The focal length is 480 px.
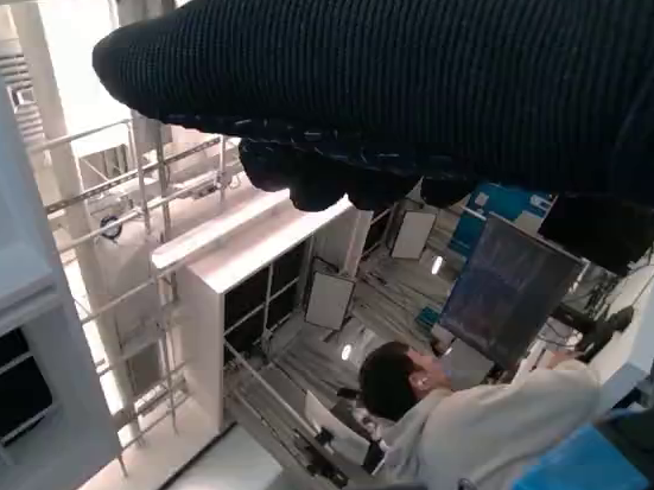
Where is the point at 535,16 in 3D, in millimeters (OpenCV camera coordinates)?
(25, -27, 57)

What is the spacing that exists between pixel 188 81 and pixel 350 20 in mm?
30

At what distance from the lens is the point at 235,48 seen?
0.075m

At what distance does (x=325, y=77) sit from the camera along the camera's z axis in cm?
6.9

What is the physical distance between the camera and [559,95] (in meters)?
0.057

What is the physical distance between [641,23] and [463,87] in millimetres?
19

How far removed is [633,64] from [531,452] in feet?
3.066

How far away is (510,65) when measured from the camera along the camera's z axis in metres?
0.059

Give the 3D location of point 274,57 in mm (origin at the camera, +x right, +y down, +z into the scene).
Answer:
(-8, -28, 72)

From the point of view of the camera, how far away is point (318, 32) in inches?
2.66

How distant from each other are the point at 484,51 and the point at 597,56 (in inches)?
0.49

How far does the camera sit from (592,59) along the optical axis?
0.179 feet

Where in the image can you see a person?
(461, 422)

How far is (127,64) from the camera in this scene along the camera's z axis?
0.273 ft

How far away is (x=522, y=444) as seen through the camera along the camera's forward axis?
84.5cm
